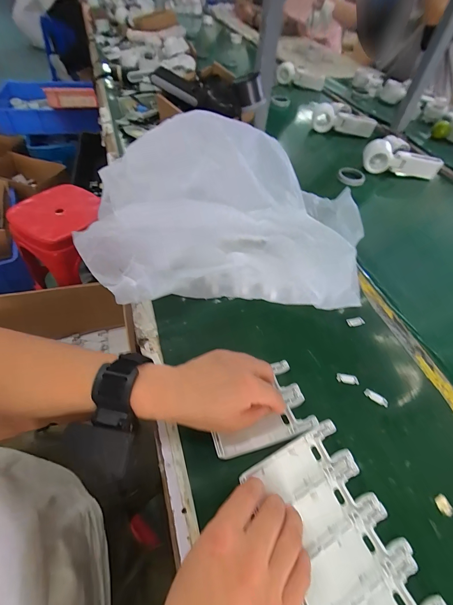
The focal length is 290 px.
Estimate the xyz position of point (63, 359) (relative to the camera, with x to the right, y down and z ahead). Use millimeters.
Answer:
(-148, 51, 264)

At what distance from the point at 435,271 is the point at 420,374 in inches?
34.48

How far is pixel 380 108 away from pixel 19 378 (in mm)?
1324

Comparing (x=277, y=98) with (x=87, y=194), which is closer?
(x=277, y=98)

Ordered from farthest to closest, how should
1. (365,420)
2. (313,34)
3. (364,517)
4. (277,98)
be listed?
(313,34), (277,98), (365,420), (364,517)

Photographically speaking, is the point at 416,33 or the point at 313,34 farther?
the point at 313,34

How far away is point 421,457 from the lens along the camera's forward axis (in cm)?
29.6

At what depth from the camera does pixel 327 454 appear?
0.277 m

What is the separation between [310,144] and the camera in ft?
2.957

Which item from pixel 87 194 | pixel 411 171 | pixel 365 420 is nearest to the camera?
pixel 365 420

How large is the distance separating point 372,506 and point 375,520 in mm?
11

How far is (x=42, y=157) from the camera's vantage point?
166.1cm

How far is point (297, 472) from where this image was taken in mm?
268

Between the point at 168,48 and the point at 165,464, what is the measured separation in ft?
3.755

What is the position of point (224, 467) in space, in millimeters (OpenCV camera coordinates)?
(-2, 160, 283)

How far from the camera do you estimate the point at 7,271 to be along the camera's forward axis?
3.883ft

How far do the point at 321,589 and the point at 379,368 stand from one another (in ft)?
0.725

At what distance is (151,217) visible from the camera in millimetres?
394

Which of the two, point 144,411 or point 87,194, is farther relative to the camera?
point 87,194

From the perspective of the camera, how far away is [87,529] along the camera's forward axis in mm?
307

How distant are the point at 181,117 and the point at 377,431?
48.2 centimetres

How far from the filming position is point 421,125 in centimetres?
86.0

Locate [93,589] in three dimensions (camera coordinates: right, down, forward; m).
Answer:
(-0.127, 0.273, 0.278)
